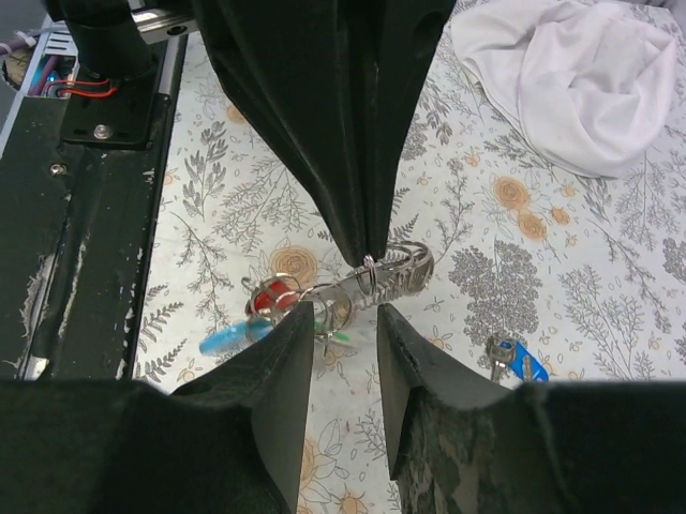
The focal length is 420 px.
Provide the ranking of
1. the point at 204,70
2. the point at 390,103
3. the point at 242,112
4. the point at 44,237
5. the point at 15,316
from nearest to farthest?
the point at 390,103, the point at 242,112, the point at 15,316, the point at 44,237, the point at 204,70

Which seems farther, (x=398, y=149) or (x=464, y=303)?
(x=464, y=303)

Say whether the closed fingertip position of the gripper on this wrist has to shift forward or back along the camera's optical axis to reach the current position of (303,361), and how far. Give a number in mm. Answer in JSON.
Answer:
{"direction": "back", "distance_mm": 39}

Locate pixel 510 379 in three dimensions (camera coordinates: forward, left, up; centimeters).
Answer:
(33.7, -13.2, -9.5)

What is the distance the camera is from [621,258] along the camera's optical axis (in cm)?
41.2

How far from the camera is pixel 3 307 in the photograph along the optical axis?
292 mm

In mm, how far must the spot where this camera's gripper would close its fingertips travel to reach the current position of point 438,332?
213

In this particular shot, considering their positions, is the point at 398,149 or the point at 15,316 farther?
the point at 15,316

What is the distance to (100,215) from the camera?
1.110ft

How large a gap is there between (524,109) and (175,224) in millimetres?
383

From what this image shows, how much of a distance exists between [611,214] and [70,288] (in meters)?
0.50

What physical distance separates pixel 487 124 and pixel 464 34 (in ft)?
0.46

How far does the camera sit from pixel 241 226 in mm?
356

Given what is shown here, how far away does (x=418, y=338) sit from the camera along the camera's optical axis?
0.355ft

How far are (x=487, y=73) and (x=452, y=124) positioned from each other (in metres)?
0.09

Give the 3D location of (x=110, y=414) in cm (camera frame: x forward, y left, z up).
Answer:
(3.3, 1.9, -1.2)

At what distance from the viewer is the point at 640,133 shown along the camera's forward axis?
43.1cm

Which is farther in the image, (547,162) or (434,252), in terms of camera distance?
(547,162)

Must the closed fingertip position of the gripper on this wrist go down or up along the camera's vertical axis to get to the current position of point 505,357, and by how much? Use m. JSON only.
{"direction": "down", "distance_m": 0.059}

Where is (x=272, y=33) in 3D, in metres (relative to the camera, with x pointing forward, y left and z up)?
(0.074, 0.013, 0.040)

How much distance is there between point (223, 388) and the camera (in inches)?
2.92

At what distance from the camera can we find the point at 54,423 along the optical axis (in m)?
0.03

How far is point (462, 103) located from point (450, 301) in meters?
0.24

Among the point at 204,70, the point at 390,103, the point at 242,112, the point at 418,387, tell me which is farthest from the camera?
the point at 204,70

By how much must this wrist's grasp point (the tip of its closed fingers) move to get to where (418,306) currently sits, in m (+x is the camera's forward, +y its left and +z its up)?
(0.202, -0.061, -0.019)

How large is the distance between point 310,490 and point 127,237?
0.24m

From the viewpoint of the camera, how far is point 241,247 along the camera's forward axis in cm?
34.8
